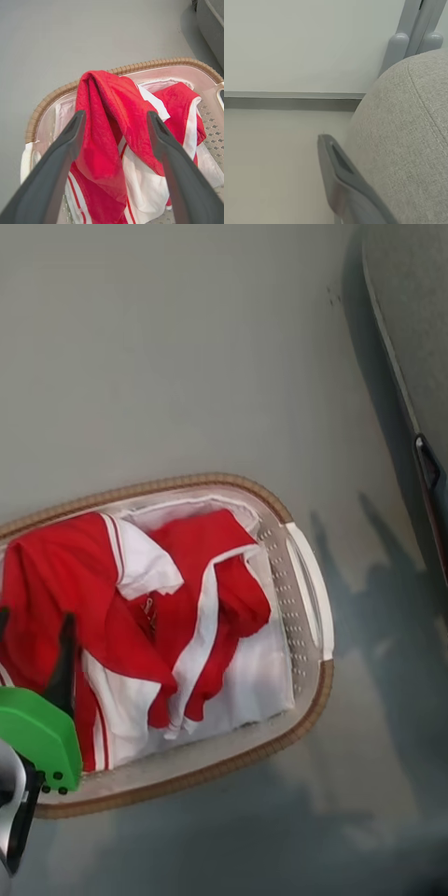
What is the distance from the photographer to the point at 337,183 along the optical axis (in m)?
0.085

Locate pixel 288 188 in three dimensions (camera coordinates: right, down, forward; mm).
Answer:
(-96, 162, 514)

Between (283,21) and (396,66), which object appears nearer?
(396,66)

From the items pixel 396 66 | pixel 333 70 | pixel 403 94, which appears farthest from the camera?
pixel 333 70

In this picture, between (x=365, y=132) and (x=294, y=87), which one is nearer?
(x=365, y=132)

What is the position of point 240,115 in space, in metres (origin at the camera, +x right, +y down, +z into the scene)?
(-0.261, 0.009, 0.651)

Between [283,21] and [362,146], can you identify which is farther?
[283,21]

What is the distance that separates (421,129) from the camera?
23.9cm

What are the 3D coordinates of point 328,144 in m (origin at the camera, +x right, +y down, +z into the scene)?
(-0.003, 0.013, 0.102)

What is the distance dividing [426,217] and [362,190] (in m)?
0.137

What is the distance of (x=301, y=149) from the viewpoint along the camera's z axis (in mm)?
596

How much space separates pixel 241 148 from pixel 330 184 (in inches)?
21.01

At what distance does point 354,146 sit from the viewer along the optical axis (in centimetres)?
32.9

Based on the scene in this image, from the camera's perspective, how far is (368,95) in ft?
1.133

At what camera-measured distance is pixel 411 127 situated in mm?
247

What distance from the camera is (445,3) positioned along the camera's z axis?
54.7cm

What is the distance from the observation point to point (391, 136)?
0.260 m

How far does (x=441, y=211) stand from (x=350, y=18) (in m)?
0.430

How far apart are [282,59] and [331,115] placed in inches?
8.46

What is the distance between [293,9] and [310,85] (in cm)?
19.3

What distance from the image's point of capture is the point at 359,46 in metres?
0.578

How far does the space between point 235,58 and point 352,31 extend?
26.7 centimetres

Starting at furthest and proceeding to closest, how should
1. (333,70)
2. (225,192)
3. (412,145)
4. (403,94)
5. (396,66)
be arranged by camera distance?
(333,70)
(225,192)
(396,66)
(403,94)
(412,145)
